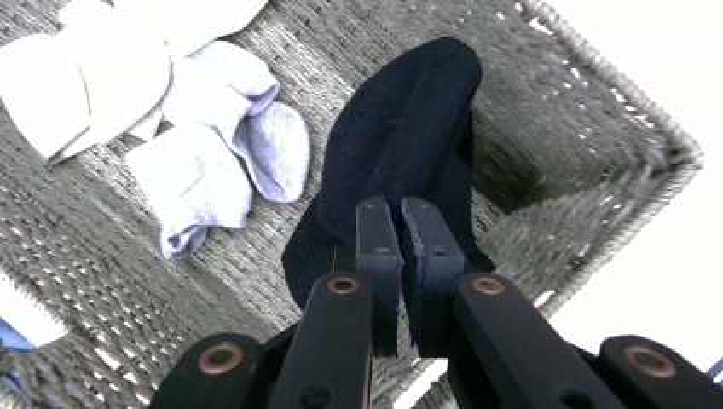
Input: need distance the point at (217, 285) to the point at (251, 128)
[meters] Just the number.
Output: 0.113
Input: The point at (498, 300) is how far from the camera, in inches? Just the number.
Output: 2.6
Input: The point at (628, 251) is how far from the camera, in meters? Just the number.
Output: 0.256
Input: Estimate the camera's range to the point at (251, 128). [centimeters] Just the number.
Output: 24.4
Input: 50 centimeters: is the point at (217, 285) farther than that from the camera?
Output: nope
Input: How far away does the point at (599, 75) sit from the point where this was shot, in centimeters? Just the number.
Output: 13.5
